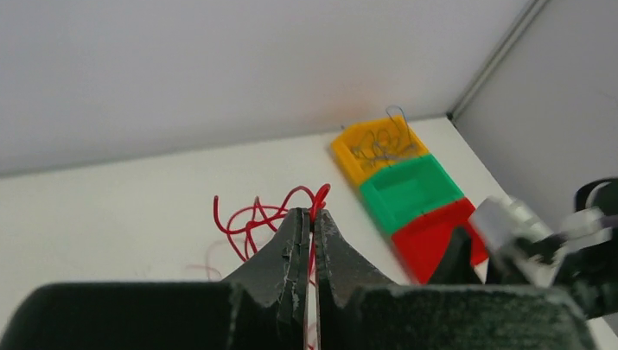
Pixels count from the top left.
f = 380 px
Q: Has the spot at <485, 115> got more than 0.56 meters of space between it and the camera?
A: Yes.
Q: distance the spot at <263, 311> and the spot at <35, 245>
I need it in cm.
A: Around 69 centimeters.
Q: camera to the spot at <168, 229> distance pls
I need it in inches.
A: Around 25 inches.
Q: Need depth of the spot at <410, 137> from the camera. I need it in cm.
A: Around 84 centimeters.
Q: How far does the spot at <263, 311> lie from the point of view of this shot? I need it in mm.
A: Around 41 millimeters.
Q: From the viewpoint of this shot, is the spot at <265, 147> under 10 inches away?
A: No.
